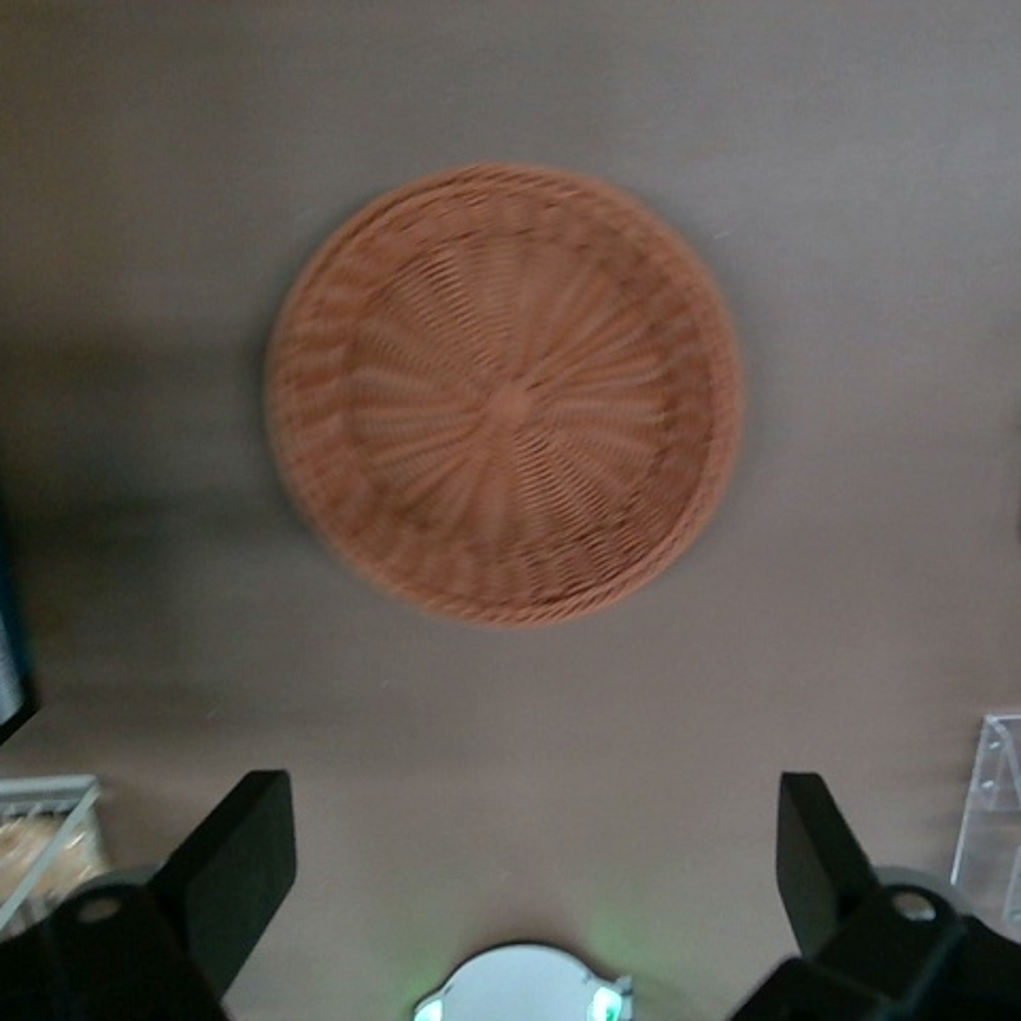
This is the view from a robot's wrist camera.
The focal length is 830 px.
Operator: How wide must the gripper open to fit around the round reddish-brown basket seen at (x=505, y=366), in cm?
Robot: around 29.0 cm
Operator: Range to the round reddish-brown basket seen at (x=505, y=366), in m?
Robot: around 0.549 m
